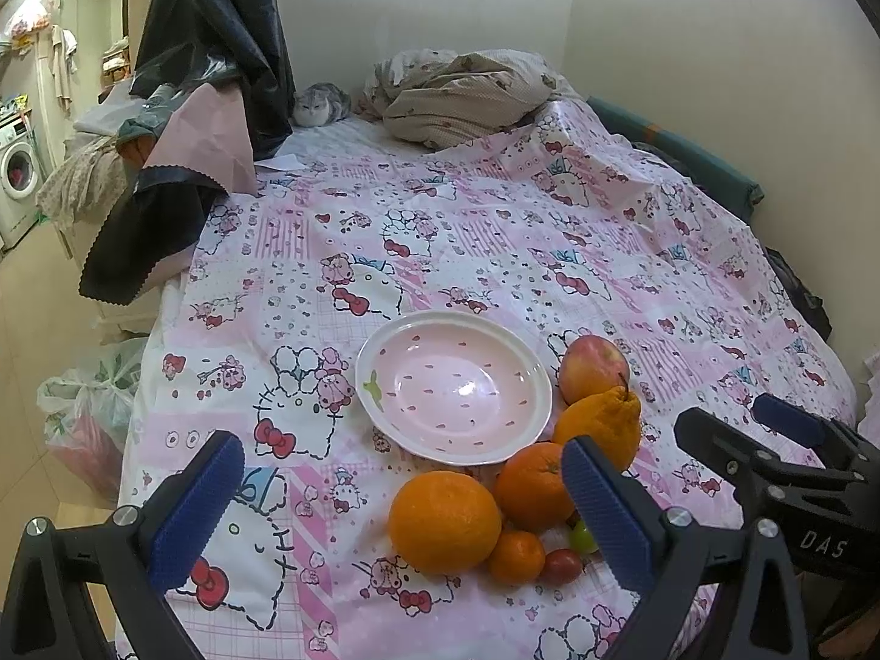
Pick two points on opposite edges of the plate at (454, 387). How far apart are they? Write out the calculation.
Physical size ≈ 19.9 cm
Opposite edges: (358, 357), (549, 416)
Size in the image = √((549 - 358)² + (416 - 357)²) = 200 px
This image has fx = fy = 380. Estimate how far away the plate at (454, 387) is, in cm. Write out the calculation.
Distance = focal length · physical size / size in the image = 380 · 19.9 / 200 = 37.8 cm
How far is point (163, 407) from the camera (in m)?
0.32
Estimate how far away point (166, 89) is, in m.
0.65
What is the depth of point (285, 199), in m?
0.63
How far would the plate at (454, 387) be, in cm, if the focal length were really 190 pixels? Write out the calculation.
Distance = focal length · physical size / size in the image = 190 · 19.9 / 200 = 18.9 cm
